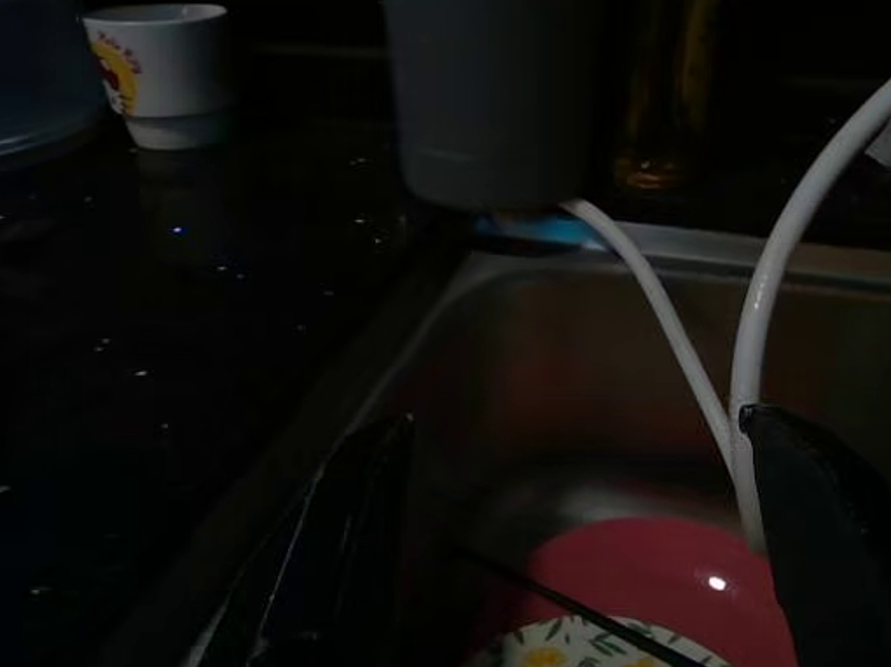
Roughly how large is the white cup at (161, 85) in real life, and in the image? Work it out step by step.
Physical size ≈ 10.4 cm
Endpoints: (154, 5), (167, 150)
Apparent size = √((167 - 154)² + (150 - 5)²) = 146 px
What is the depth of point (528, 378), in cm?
41.7
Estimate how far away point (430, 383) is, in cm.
35.0
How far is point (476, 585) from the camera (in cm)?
41.6
